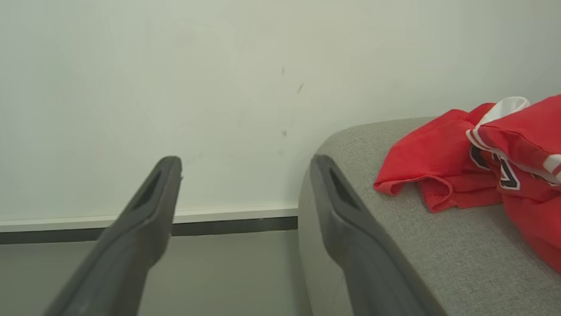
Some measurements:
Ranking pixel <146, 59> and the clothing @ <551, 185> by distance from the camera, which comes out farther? Pixel <146, 59>
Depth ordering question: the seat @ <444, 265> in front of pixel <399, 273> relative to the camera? No
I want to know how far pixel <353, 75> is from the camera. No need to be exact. 61 centimetres
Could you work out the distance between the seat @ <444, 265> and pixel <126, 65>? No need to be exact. 56 centimetres
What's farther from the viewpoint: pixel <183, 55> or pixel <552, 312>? Pixel <183, 55>
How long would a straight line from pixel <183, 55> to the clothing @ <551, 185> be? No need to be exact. 53 centimetres
